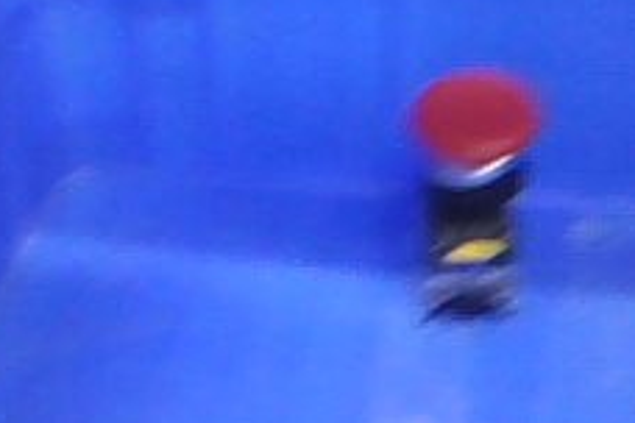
Question: After exchanging the two side halves of this picture, would the right half contain the red button at (477, 118)?
Answer: no

Question: In a left-right mirrored copy of this photo, which side shows the red button at (477, 118), right or left?
Answer: left

